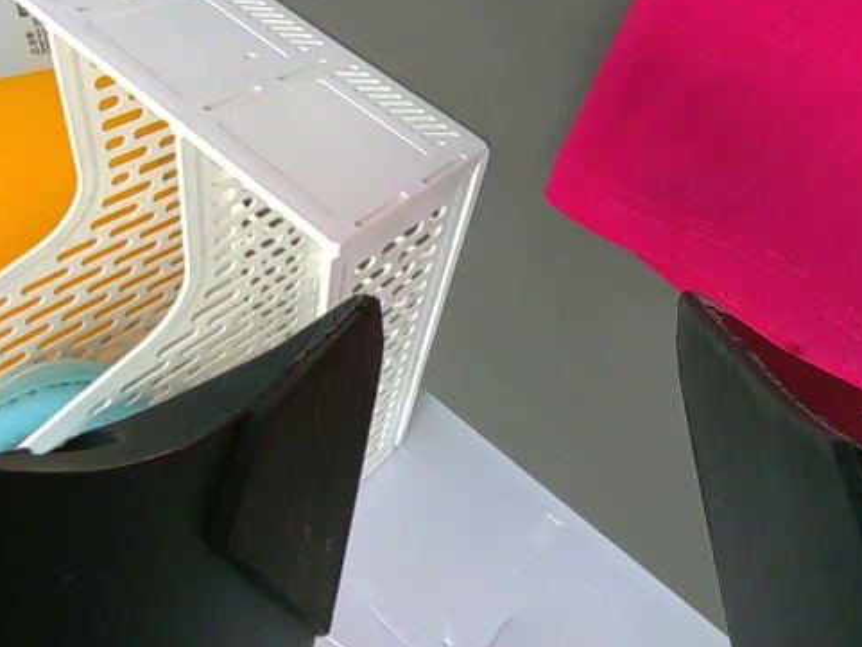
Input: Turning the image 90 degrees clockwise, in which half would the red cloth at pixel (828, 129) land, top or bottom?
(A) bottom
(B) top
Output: (A)
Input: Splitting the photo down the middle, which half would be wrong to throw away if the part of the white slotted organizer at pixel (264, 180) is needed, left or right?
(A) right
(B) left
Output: (B)
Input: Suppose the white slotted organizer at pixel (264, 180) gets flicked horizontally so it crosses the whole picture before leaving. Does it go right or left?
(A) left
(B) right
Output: (B)
